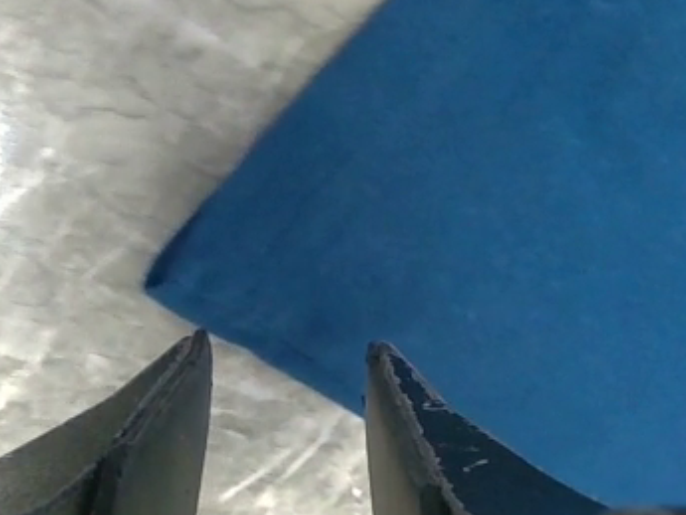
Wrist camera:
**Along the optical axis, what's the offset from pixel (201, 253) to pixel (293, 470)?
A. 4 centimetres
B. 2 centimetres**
A

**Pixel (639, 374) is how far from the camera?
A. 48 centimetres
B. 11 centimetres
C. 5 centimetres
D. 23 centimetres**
D

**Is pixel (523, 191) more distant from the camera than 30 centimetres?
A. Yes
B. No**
B

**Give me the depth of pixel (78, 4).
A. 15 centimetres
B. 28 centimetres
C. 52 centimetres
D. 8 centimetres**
A

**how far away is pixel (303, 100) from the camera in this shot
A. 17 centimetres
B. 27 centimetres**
A

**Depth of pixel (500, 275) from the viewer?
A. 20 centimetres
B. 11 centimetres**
A

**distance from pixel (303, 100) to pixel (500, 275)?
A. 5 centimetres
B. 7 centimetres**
B

